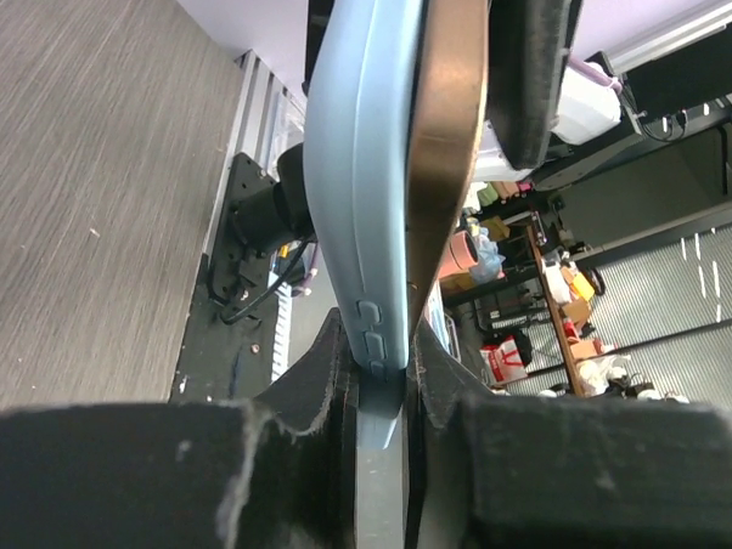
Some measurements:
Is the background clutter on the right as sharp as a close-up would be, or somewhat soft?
Somewhat soft and blurry

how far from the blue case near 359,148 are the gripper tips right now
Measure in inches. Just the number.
3.7

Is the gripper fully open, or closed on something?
Closed on something

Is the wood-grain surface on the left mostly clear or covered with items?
The wood-grain surface is mostly clear.

